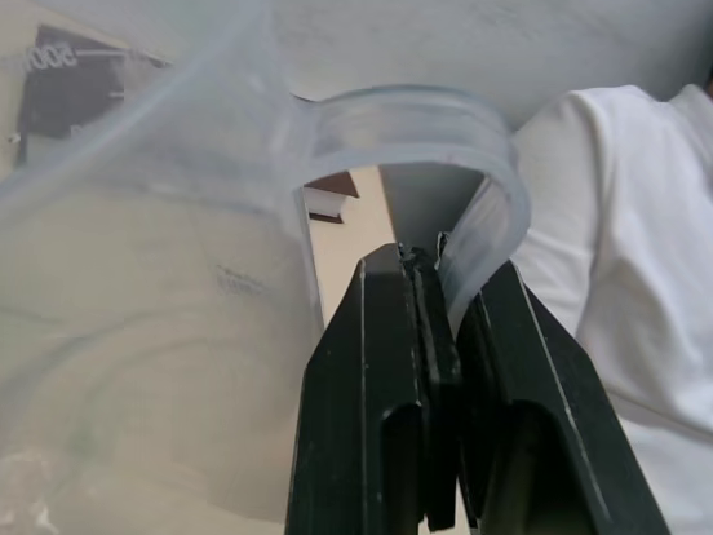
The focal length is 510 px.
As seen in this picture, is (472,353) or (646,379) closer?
(472,353)

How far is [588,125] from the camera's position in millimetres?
497

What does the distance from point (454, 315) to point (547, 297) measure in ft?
1.544

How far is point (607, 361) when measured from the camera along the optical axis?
1.764 feet

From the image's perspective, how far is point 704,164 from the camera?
0.518m

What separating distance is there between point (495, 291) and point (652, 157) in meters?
0.537

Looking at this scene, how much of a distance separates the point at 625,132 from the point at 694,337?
226 mm

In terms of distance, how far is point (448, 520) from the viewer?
0.215ft

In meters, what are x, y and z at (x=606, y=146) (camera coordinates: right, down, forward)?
(0.246, -0.119, 0.488)

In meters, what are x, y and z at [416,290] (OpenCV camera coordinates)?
(0.008, 0.003, 0.070)

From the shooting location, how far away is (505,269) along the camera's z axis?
7.0 cm

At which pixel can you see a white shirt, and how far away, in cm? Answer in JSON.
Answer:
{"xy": [643, 275], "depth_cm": 49.8}

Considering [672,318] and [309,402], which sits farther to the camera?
[672,318]

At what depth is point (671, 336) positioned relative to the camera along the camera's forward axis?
508 millimetres

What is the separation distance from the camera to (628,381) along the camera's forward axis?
0.535 m

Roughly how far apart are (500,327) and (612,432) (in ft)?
0.058

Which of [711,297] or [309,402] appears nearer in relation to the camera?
[309,402]

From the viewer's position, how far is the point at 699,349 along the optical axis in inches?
20.47
